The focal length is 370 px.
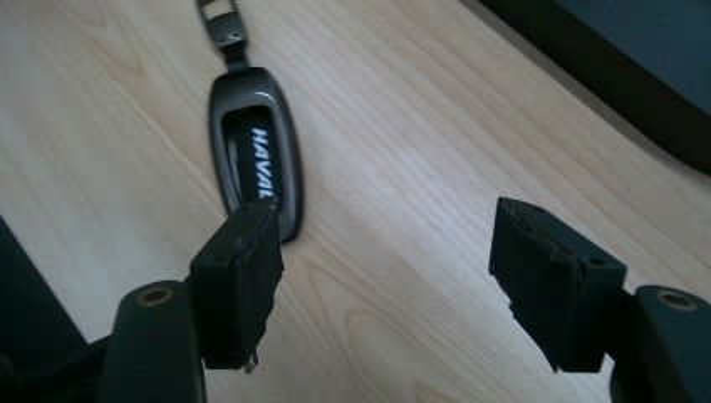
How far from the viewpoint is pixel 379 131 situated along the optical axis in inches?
7.42

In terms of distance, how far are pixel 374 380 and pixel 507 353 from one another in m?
0.06

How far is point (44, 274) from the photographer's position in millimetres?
176

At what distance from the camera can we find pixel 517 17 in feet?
0.64

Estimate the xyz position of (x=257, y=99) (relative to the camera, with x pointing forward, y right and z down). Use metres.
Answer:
(0.173, -0.046, -0.048)

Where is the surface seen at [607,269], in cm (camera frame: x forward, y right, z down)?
(6.5, 4.5, 1.2)

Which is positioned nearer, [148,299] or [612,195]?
[148,299]

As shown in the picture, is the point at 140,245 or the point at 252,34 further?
the point at 252,34

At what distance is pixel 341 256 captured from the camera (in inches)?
6.89

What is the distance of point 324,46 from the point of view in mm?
200

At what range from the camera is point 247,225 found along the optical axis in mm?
81

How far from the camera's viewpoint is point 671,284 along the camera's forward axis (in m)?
0.17

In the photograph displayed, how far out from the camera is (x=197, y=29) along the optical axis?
0.20 metres

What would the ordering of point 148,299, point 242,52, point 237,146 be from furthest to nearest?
point 242,52 → point 237,146 → point 148,299

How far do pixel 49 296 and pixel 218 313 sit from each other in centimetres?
16.3

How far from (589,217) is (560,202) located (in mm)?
15

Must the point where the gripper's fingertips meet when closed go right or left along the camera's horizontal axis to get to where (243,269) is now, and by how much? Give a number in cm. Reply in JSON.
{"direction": "left", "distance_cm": 3.0}

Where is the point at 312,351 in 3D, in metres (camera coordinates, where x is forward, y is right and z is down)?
(0.165, -0.019, 0.068)

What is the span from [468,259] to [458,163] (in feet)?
0.16

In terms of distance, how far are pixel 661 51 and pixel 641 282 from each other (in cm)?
12.6

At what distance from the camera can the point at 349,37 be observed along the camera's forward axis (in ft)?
0.66

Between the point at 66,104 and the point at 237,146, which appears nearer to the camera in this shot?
the point at 237,146

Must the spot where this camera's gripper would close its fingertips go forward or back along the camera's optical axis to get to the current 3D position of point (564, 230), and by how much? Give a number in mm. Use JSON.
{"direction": "back", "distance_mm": 34}

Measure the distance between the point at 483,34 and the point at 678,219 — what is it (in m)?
0.13

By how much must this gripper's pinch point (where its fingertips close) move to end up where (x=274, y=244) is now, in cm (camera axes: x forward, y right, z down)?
(-2.3, -2.9, 0.4)

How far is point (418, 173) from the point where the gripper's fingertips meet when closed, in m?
0.08

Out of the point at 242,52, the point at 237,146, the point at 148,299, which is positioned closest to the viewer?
the point at 148,299
